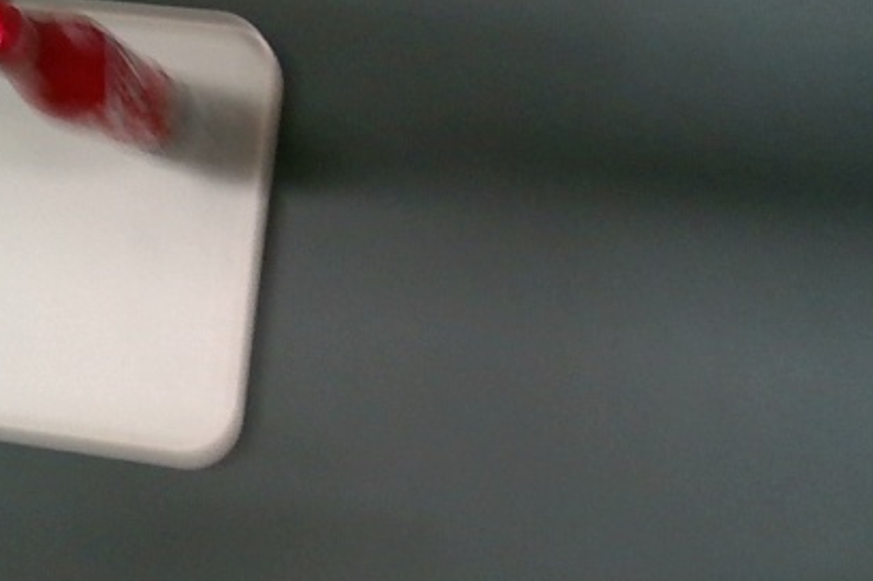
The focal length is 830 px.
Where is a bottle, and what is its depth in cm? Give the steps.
Position in the image: (58, 56)
Edge pixels: (39, 107), (84, 17)
Size in the image = √((84 - 39)² + (107 - 17)²) = 101 px
Real size ≈ 4.8 cm
Distance = focal length × real size / size in the image = 830 × 4.8 / 101 = 39.4 cm
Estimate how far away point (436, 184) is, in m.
0.505
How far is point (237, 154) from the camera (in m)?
0.511
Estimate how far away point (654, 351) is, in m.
0.499
